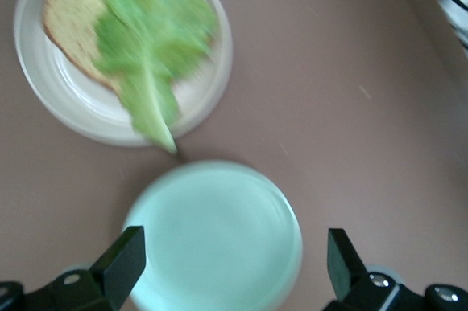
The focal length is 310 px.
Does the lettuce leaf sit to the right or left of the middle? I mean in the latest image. left
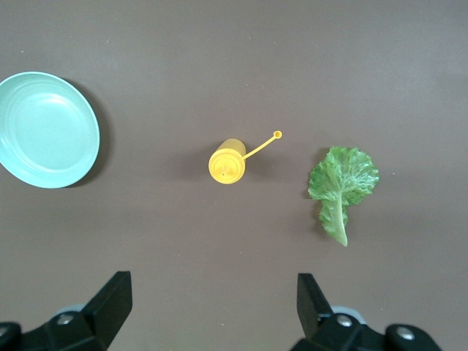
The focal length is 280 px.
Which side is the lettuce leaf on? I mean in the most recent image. right
